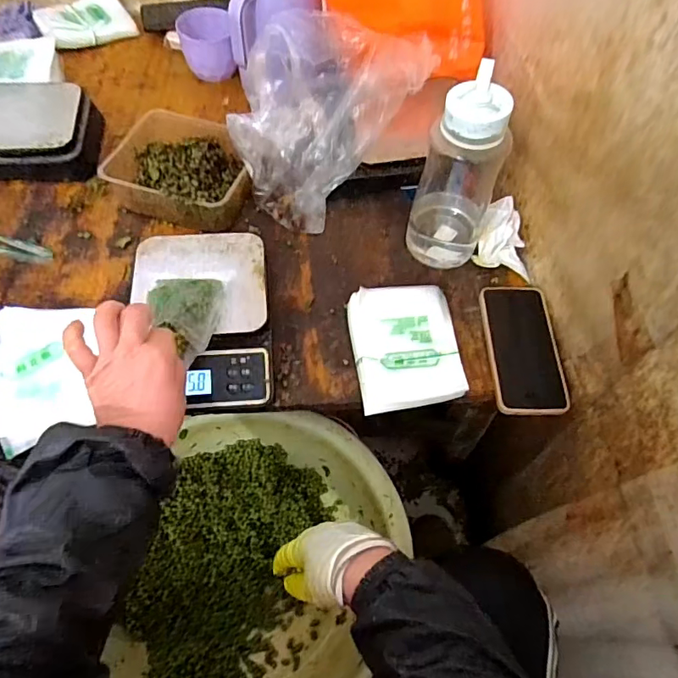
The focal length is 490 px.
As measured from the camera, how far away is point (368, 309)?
57.3cm

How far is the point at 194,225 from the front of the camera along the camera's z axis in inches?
25.95

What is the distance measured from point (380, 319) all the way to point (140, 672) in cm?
49.0

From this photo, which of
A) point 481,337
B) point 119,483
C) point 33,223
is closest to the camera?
point 119,483

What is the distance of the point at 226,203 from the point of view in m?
0.640

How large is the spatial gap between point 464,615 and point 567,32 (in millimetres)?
593

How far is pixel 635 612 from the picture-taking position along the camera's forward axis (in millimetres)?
433

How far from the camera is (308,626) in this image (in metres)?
0.595

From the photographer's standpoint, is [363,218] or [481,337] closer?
[481,337]

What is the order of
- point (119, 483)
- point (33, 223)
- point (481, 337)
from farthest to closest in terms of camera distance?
point (33, 223) → point (481, 337) → point (119, 483)

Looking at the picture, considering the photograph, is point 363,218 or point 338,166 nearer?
point 338,166

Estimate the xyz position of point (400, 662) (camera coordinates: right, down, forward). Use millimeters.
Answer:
(45, 237, 339)

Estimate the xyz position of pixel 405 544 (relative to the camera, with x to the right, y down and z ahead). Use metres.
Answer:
(0.077, 0.237, 0.542)

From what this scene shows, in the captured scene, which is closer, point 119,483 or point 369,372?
point 119,483

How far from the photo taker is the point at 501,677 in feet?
1.055

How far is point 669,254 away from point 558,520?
31.6 cm

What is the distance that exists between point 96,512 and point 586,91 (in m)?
0.592

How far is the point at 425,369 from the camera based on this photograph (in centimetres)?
54.3

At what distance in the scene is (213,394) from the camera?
519 millimetres

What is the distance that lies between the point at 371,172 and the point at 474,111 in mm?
183

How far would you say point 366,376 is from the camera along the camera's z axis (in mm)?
542

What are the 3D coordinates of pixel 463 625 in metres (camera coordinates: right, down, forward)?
(0.093, 0.216, 0.350)

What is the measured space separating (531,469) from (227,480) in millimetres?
412
